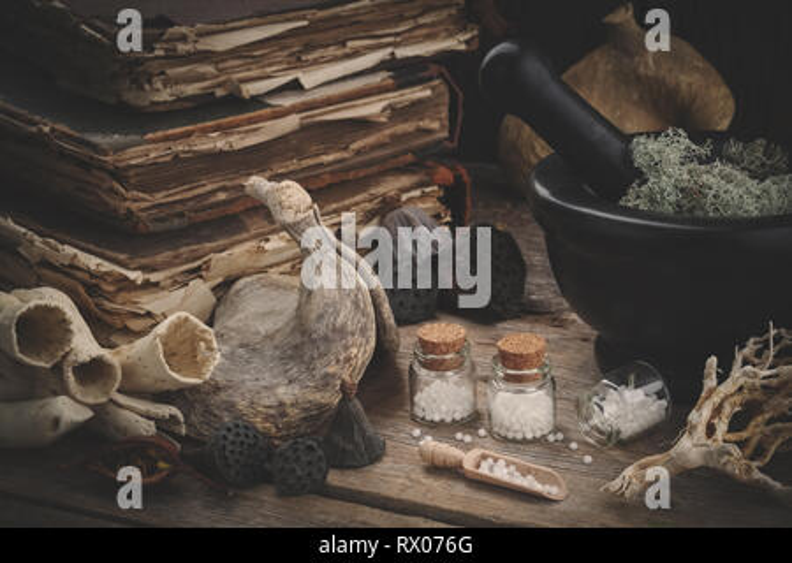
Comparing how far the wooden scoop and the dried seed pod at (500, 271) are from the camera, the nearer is the wooden scoop.
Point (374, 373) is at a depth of 77.8 centimeters.
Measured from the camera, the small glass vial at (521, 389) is 71.6 centimeters away.
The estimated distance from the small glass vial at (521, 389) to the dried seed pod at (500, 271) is 11.7 centimeters.
